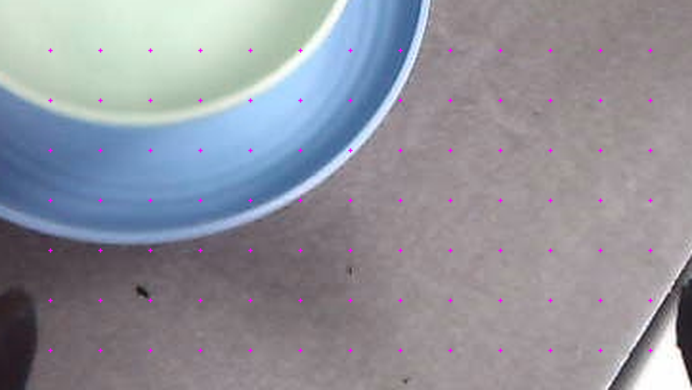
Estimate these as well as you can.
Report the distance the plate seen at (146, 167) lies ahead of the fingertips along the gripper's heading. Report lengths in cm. 16.3 centimetres
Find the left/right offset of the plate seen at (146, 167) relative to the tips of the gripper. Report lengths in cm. Left: 7.4 centimetres
